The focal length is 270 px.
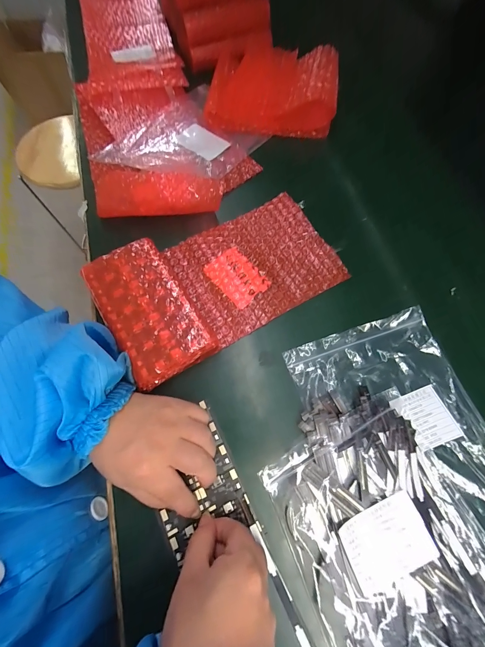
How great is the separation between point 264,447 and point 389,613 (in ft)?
0.485

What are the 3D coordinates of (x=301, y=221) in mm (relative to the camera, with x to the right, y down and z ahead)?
(74, -127, 336)

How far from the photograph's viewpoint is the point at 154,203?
0.321 metres

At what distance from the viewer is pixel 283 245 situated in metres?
0.334

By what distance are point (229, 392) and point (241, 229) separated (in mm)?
201

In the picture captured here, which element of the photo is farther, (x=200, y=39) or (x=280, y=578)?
(x=200, y=39)

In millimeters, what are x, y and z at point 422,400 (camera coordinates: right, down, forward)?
(179, 76, 268)

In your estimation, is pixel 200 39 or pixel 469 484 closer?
pixel 469 484

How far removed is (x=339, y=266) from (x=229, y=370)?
0.177 meters

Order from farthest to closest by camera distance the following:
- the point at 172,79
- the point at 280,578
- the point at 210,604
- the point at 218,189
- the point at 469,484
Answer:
the point at 172,79 → the point at 218,189 → the point at 469,484 → the point at 280,578 → the point at 210,604

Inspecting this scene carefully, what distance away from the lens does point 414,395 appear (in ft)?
0.884

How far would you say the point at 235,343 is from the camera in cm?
29.1

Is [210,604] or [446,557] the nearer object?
[210,604]

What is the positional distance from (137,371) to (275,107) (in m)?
0.420

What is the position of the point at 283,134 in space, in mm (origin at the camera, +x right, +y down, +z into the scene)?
(62, -284, 405)

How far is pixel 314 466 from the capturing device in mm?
233

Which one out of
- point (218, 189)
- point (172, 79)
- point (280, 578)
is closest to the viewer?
point (280, 578)

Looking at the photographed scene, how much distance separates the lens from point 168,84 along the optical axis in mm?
394

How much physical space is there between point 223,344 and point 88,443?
146mm

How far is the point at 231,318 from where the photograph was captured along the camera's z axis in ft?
0.979

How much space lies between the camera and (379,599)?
0.684 feet

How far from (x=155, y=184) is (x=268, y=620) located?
1.311ft

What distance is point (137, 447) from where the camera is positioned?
0.673 ft
